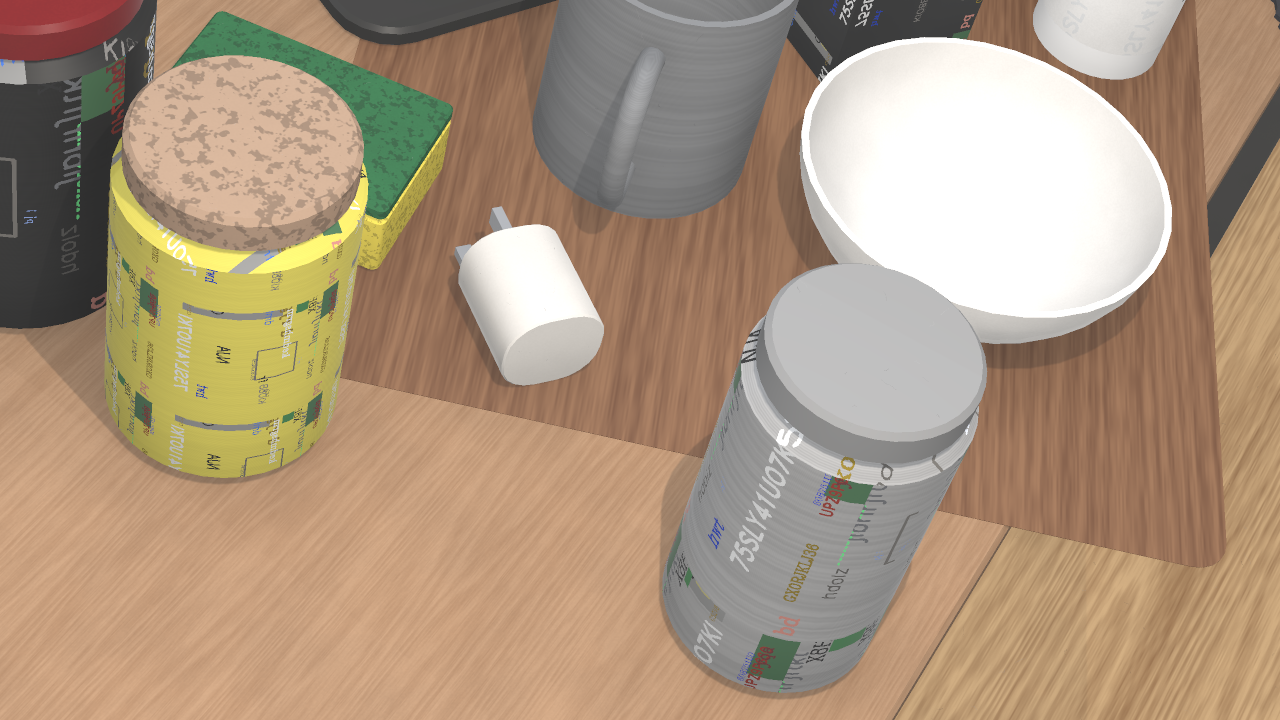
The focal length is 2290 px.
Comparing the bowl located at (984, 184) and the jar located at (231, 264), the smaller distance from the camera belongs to the jar.
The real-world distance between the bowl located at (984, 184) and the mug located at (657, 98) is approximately 16.8 cm.
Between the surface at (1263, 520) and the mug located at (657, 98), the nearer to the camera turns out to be the mug located at (657, 98).
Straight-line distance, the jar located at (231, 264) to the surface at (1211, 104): 51.3 cm.
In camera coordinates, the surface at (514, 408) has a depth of 84.7 cm.
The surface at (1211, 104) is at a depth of 103.8 cm.
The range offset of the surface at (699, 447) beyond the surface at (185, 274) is 13.7 cm.
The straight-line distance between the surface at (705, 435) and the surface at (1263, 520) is 123.5 cm.
